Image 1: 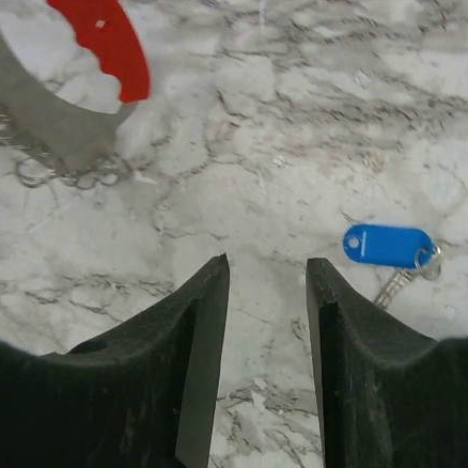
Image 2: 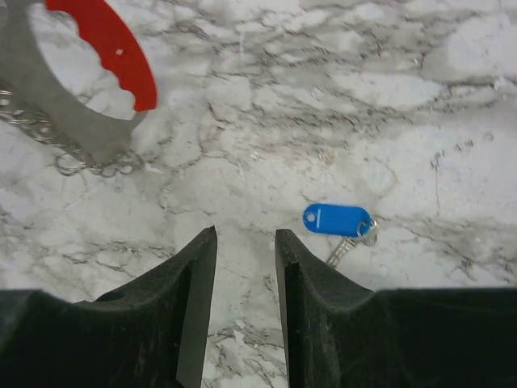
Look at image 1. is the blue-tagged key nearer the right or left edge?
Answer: right
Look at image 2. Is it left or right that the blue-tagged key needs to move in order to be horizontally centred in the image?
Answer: left
